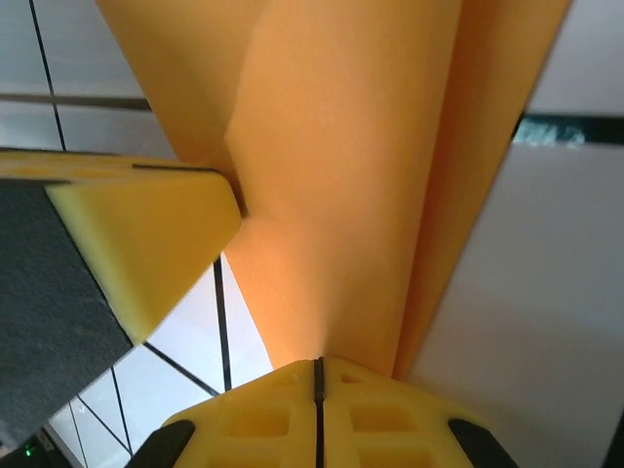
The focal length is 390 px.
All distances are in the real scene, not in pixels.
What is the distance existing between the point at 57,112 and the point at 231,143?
11.2 cm

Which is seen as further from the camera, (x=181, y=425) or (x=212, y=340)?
(x=212, y=340)

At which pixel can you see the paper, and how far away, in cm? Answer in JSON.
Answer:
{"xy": [341, 195], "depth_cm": 7.9}

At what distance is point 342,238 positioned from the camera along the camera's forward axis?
0.269 ft

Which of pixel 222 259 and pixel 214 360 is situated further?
pixel 214 360

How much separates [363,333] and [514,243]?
0.038m

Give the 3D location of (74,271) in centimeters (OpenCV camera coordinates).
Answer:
(-4.4, 0.6, 7.1)

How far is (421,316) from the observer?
0.253ft

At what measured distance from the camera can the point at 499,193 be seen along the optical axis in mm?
62

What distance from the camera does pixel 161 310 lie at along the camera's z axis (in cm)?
8.1

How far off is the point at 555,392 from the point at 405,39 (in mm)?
64

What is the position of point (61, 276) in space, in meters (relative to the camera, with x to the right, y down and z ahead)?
(-0.046, 0.007, 0.070)

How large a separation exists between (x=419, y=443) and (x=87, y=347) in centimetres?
6.5

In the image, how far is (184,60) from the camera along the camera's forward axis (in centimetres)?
9.7

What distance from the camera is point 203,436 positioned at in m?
0.060

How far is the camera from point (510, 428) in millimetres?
72

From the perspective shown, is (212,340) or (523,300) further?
(212,340)

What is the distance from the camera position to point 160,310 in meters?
0.081
